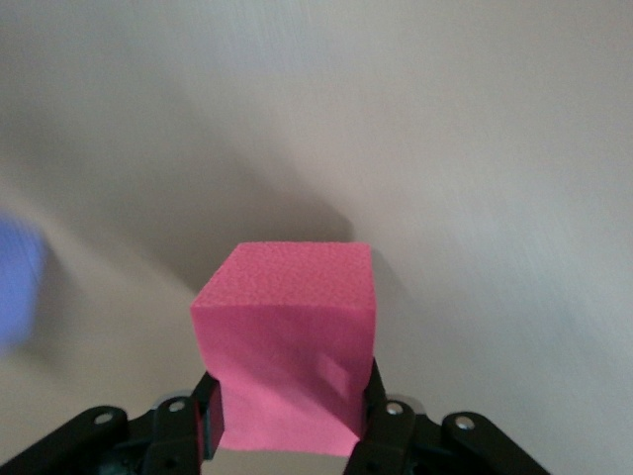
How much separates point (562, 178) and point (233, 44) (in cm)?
16.0

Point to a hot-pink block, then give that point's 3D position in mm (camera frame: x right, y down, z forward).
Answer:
(287,346), at (-10, 34, 123)

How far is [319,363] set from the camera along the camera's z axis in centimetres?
12.4

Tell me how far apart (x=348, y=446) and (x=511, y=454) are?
5.8cm

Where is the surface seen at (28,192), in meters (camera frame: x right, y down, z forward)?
(-0.152, -0.026, 0.198)

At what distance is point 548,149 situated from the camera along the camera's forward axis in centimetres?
17.1

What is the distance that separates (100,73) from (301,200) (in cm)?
11.1

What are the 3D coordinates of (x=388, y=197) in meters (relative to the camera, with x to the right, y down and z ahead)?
(0.033, -0.021, 0.183)

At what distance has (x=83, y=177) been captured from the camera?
0.193 metres

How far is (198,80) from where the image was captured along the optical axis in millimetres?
175

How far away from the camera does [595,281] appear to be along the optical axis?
186 mm

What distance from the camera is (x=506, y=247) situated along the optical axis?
0.185 metres

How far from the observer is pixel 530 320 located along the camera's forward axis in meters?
0.194

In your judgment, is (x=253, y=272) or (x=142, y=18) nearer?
(x=253, y=272)

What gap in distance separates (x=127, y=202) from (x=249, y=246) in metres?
0.073

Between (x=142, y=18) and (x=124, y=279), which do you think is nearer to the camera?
(x=142, y=18)

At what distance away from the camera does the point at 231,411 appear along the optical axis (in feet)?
0.435

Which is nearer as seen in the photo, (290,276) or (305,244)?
(290,276)
